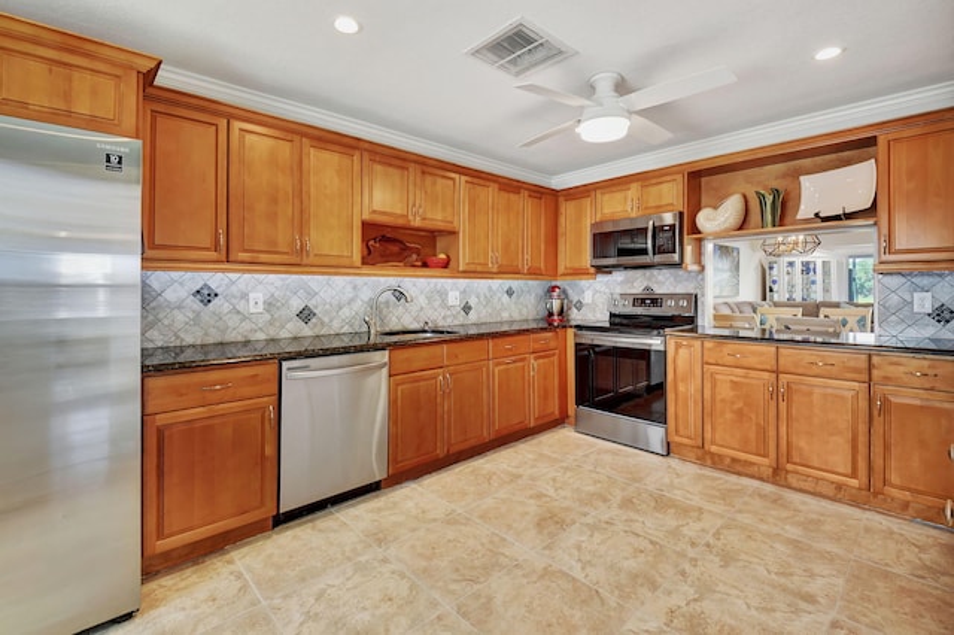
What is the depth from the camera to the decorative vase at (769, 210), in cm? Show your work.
Opposite edges: (770, 187), (770, 227)
Real span parallel to the image plane ≈ 29.5 cm
Apparent span = 227 - 187 = 40 px
Focal length ≈ 460 px
Depth = focal length × real span / apparent span = 460 × 29.5 / 40 = 339.2 cm
